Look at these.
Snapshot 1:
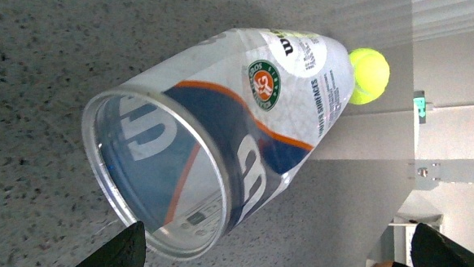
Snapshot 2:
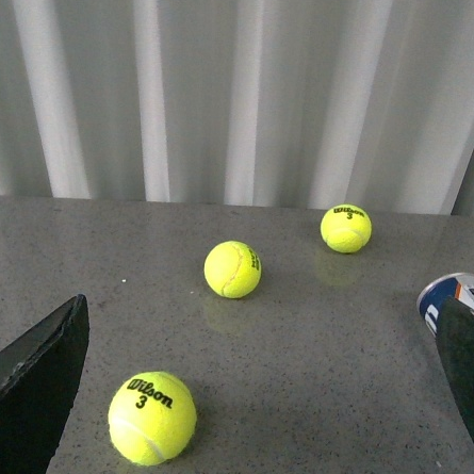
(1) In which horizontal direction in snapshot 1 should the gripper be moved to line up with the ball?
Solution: Right
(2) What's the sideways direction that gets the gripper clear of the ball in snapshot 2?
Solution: Right
